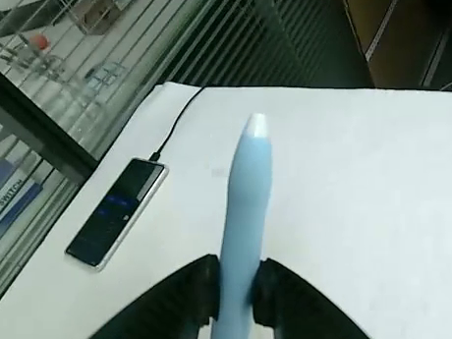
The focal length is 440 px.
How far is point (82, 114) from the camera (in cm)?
75.5
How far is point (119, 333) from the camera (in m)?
0.093
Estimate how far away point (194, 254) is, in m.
0.517
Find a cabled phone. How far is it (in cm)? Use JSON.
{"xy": [118, 212], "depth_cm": 61.1}
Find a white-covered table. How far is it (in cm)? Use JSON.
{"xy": [424, 187], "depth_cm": 43.8}
